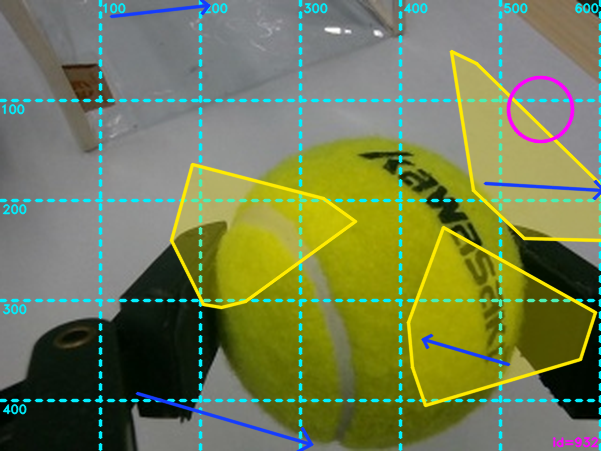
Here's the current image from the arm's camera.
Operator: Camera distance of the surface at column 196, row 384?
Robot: 7.2 centimeters
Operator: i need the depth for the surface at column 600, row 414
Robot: 6.6 centimeters
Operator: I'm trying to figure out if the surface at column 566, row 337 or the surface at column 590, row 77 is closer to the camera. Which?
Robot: the surface at column 566, row 337
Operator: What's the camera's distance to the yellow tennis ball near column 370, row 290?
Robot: 5.2 centimeters
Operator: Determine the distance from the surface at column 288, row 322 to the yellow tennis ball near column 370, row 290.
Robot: 1.3 centimeters
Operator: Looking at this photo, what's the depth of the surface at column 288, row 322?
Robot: 5.6 centimeters
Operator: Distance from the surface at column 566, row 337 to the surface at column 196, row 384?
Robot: 6.4 centimeters
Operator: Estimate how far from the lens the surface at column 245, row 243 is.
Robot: 6.3 centimeters
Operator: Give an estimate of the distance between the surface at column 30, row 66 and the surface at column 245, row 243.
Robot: 32.0 centimeters
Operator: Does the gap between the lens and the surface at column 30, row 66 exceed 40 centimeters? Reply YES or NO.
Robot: NO
